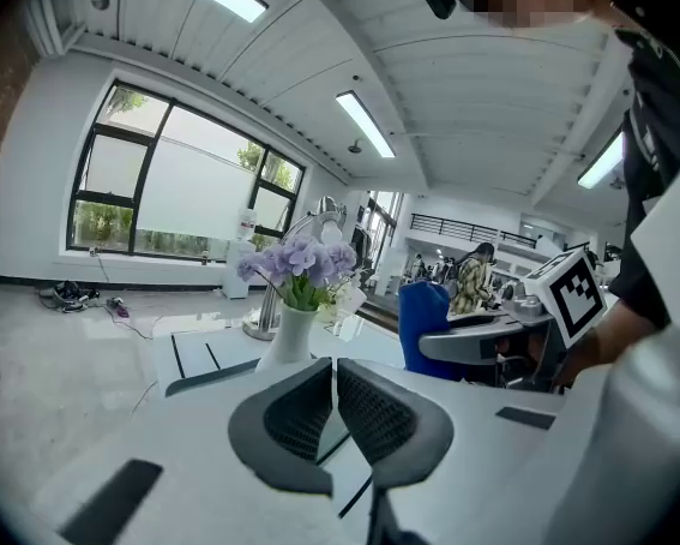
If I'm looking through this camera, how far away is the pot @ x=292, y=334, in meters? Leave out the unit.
0.249
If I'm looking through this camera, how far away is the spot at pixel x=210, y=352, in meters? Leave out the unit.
0.356
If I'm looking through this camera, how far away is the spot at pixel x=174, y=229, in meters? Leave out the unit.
2.011
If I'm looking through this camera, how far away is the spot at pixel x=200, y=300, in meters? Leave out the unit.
2.061
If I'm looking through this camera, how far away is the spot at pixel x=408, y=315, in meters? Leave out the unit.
0.190
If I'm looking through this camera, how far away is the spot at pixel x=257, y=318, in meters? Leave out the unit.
0.546
